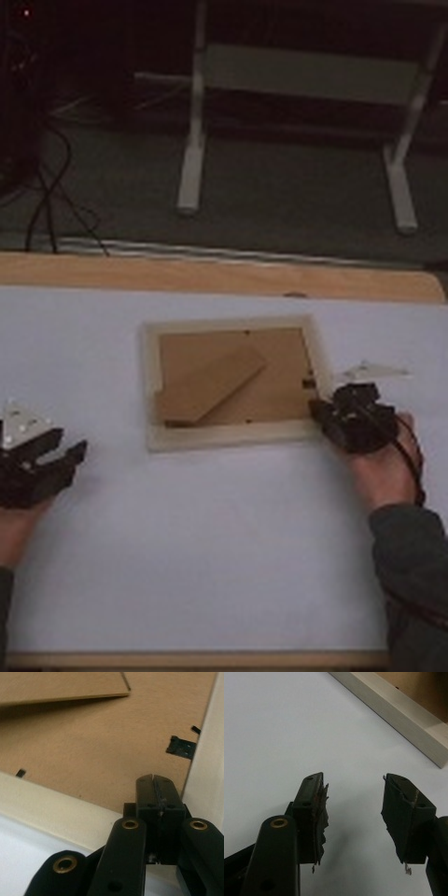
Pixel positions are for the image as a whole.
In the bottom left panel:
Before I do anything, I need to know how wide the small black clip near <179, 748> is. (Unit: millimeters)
18 mm

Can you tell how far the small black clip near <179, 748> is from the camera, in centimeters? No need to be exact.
14 cm

